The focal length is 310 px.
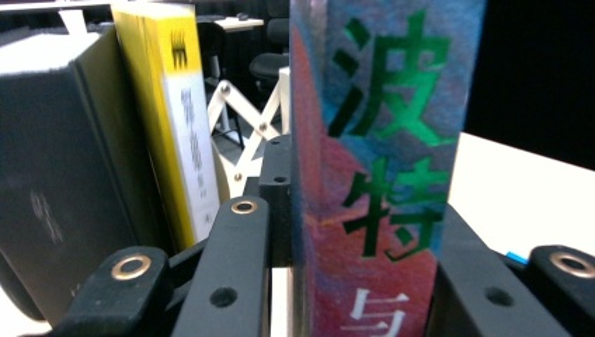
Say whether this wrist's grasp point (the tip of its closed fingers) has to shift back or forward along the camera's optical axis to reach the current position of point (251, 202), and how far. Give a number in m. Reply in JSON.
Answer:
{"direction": "back", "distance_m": 0.033}

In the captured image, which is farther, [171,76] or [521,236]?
[521,236]

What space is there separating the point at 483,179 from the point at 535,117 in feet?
0.77

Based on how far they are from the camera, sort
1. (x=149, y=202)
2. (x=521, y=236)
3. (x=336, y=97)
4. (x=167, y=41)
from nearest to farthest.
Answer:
(x=336, y=97) < (x=167, y=41) < (x=149, y=202) < (x=521, y=236)

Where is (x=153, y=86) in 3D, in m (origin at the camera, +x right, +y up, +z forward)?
(-0.056, 0.032, 0.117)

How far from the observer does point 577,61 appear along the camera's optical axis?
0.46 metres

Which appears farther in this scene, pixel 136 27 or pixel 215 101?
pixel 215 101

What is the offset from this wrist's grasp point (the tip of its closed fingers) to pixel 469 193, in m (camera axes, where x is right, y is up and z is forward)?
(0.204, -0.028, 0.266)

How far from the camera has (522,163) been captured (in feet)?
1.42

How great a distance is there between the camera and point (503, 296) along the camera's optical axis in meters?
0.05

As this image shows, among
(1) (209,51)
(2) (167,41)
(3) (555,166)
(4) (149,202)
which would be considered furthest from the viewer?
(1) (209,51)

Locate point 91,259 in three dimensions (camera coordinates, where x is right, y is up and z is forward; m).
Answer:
(-0.076, -0.033, 0.112)

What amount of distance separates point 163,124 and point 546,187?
1.493ft

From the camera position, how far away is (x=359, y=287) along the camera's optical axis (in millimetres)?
54

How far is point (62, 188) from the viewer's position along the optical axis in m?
0.10

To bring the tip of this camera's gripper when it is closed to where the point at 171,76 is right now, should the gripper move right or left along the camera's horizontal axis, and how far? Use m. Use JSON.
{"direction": "left", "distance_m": 0.056}

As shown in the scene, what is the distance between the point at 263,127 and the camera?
323 millimetres

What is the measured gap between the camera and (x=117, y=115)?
12.2 centimetres

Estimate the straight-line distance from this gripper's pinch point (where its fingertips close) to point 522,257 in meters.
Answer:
0.28

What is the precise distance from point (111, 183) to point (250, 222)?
0.06 meters

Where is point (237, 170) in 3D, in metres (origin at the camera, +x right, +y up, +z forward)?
(-0.063, -0.002, 0.323)

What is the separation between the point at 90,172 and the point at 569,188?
1.633 feet

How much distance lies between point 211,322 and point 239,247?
0.057 ft

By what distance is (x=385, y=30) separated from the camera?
37 mm

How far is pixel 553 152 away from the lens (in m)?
0.52

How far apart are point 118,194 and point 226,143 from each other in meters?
1.86
